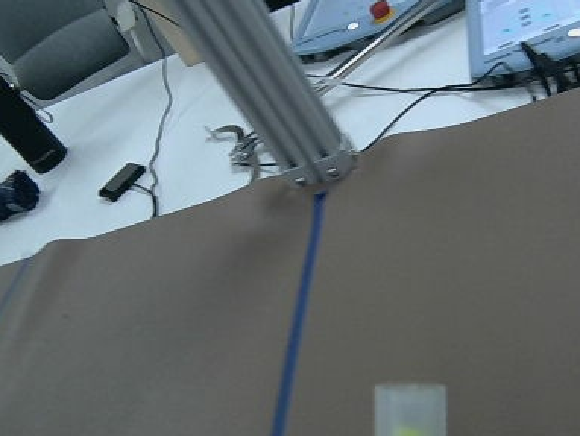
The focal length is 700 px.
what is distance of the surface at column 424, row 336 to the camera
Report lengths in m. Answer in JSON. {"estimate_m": 0.458}
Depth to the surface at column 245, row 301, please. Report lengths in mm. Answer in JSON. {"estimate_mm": 581}
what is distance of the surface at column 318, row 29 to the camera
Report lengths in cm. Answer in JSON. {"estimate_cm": 109.6}
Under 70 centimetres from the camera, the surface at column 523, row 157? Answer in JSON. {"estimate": true}
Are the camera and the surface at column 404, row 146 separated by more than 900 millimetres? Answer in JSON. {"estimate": false}
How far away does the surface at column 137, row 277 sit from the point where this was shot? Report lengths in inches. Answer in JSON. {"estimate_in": 27.2}
